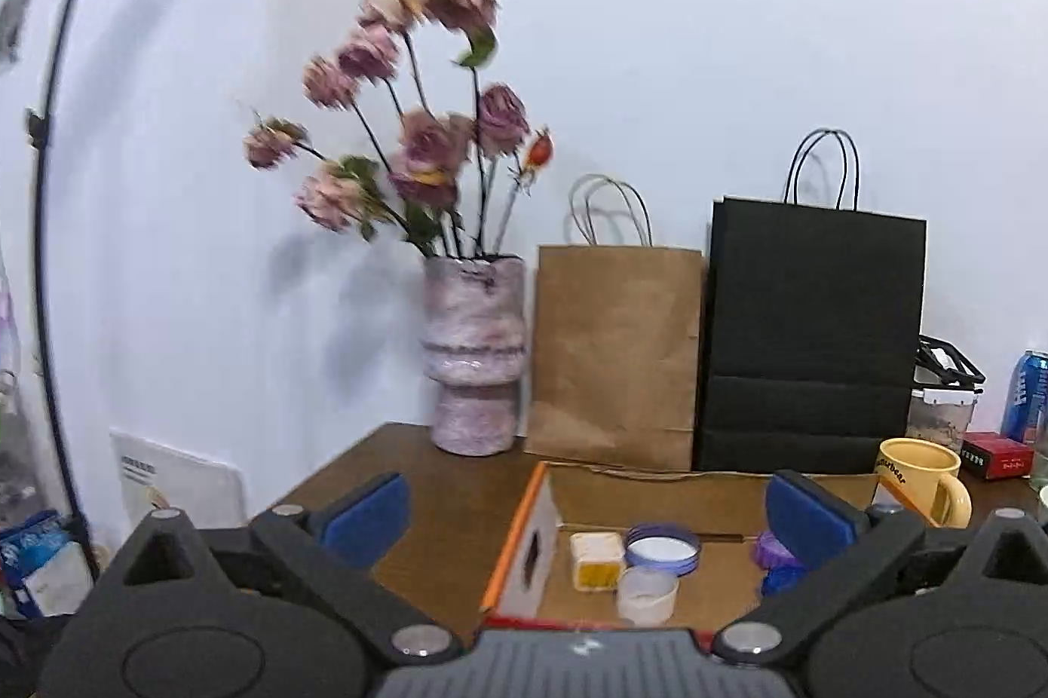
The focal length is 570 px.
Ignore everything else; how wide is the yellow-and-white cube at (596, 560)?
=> 4.0 centimetres
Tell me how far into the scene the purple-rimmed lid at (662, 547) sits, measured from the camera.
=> 46.1 centimetres
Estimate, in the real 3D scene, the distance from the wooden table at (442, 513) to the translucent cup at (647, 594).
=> 23.7 centimetres
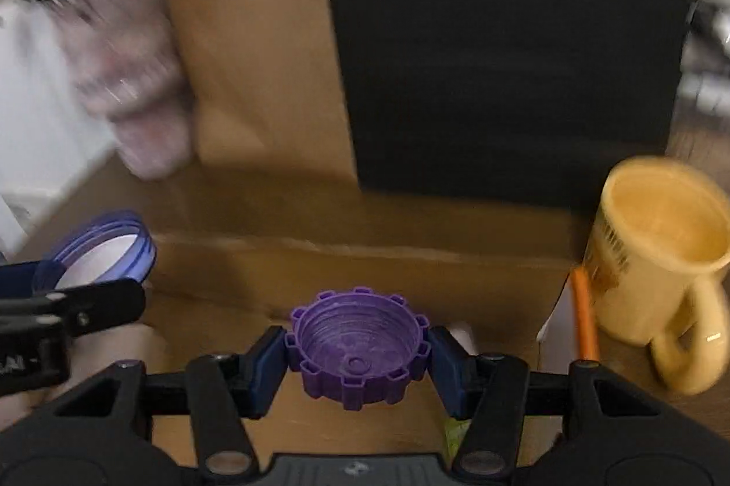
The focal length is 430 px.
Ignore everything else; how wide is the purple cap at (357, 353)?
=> 4.3 centimetres
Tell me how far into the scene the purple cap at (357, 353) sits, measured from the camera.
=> 13.8 centimetres
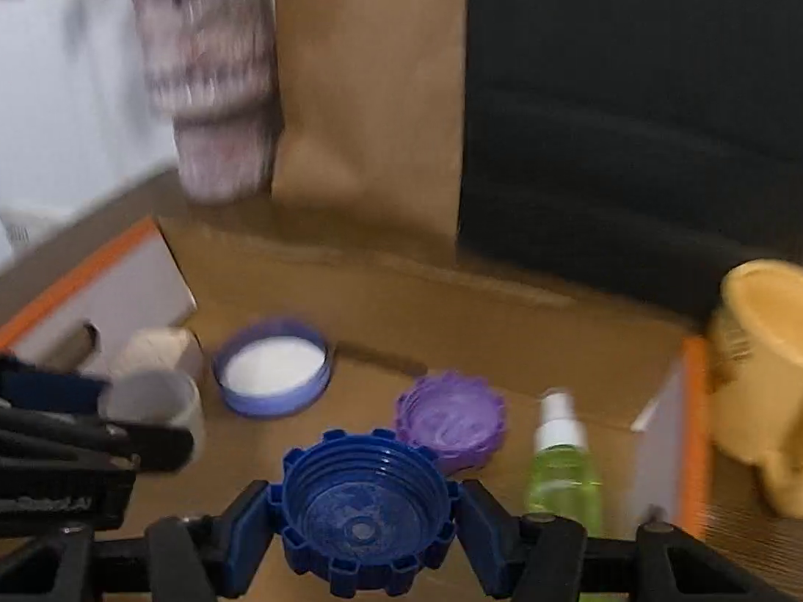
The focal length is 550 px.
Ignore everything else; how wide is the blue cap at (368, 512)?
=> 4.2 centimetres
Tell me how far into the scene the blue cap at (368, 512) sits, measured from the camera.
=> 13.6 centimetres
